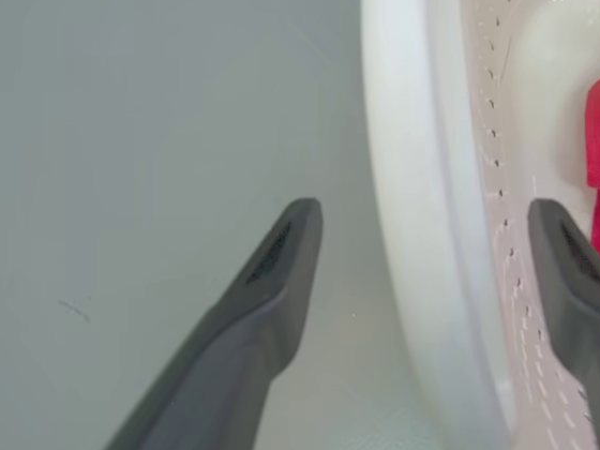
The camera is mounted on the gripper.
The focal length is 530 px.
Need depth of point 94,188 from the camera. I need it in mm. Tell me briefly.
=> In camera coordinates, point 94,188 has a depth of 266 mm.
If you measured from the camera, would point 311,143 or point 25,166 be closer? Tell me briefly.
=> Between point 311,143 and point 25,166, the lens is nearest to point 311,143.
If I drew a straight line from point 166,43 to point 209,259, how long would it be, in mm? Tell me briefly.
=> The segment joining point 166,43 and point 209,259 has a length of 101 mm.
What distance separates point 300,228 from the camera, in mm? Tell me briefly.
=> From the viewpoint of this photo, point 300,228 is 100 mm away.
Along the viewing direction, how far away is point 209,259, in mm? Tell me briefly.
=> The distance between the lens and point 209,259 is 252 mm.
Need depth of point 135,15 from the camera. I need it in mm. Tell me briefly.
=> The distance from the camera to point 135,15 is 253 mm.
